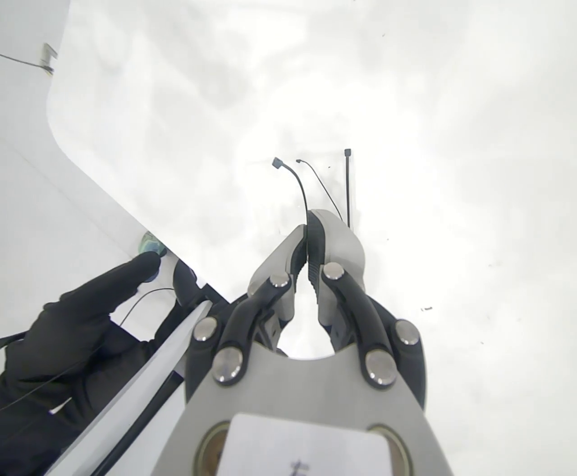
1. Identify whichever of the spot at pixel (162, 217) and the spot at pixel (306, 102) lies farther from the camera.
the spot at pixel (162, 217)
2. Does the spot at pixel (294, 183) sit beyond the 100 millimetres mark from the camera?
yes
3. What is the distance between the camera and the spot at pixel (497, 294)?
209 millimetres
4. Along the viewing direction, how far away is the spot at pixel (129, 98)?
216 millimetres
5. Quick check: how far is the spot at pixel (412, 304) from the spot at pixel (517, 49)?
240 millimetres
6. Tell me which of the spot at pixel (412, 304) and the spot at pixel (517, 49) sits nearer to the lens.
the spot at pixel (517, 49)
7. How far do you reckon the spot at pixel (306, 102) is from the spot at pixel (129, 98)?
194 millimetres
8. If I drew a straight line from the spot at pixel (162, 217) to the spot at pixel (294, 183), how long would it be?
186 millimetres
